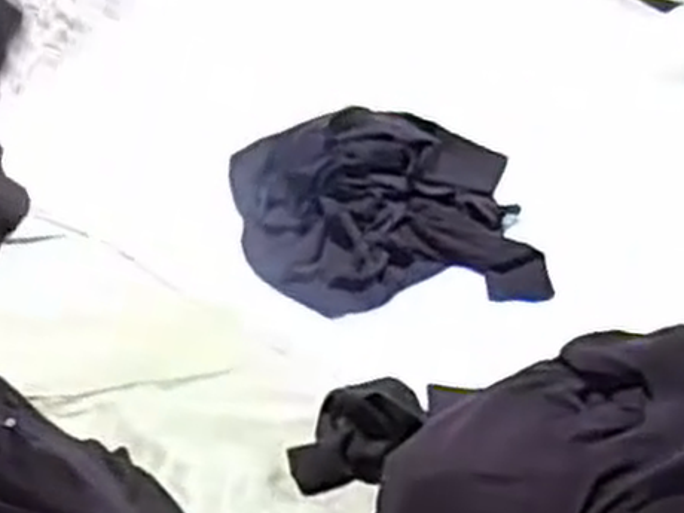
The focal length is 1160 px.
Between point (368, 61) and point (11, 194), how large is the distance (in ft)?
3.311

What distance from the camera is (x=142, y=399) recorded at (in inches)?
47.05

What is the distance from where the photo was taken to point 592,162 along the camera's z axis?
1.543 meters

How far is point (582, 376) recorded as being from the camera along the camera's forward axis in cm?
103.6

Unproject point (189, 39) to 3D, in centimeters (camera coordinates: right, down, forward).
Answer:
(-22.6, -32.1, 175.1)

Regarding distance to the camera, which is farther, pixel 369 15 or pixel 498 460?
pixel 369 15

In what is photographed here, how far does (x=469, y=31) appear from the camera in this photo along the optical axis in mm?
1784

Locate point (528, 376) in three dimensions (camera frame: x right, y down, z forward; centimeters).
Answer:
(17.1, 11.0, 105.7)

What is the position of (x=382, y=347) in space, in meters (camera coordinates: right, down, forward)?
(0.044, 0.098, 1.255)

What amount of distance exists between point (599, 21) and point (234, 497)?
1016mm

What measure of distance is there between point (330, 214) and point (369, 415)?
32.3cm

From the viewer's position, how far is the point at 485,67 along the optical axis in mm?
1737

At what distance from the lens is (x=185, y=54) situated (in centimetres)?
172.1

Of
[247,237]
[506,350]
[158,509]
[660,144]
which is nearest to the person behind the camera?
[158,509]

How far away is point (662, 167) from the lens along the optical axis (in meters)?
1.542

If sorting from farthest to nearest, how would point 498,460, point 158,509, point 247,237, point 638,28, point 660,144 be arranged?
point 638,28, point 660,144, point 247,237, point 158,509, point 498,460

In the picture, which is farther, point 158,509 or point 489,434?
point 158,509

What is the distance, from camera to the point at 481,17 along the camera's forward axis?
5.926ft

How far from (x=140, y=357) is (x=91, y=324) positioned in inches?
2.97

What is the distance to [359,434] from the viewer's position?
113.2 cm

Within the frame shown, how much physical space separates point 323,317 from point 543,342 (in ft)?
0.801

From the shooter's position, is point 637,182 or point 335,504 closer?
point 335,504

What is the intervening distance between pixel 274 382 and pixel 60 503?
0.309 meters
